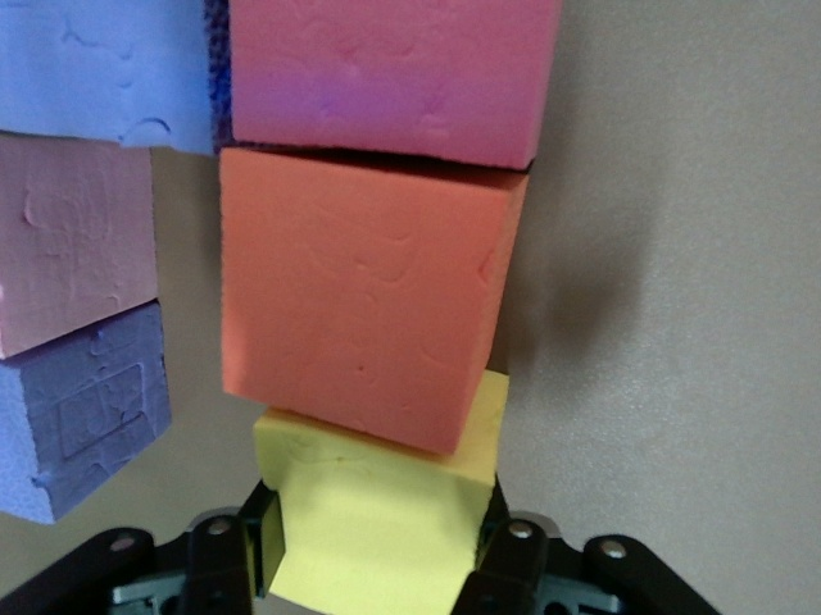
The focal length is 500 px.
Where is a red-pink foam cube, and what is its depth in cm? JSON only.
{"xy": [391, 71], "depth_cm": 8.9}
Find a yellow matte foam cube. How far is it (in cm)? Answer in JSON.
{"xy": [379, 513], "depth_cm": 12.4}
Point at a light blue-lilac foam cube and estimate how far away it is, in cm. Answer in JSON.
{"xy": [103, 64], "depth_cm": 10.4}
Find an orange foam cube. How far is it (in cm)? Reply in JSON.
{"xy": [366, 308], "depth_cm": 10.5}
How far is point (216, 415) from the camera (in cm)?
20.5
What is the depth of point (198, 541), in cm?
10.9
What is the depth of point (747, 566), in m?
0.165
